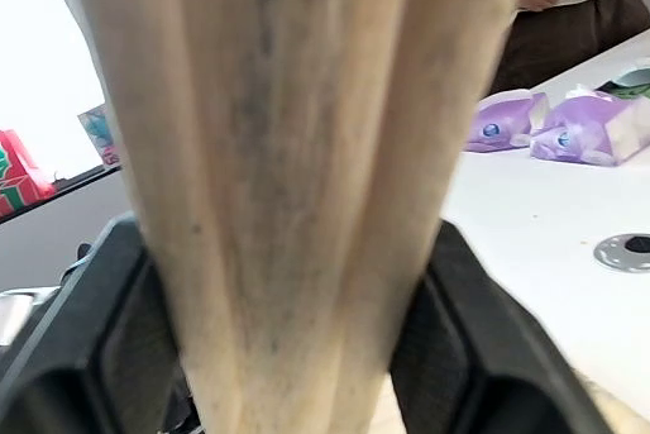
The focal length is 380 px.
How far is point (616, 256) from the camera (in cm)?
33.2
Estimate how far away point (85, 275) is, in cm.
6.3
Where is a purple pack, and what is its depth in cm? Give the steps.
Location: (600, 129)
Endpoints: (593, 163), (600, 92)
Apparent size = sqrt((600 - 593)^2 + (163 - 92)^2) = 71 px
True size: about 9.0 cm
Depth = focal length * true size / apparent size = 380 * 9.0 / 71 = 48.2 cm
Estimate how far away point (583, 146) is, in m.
0.492
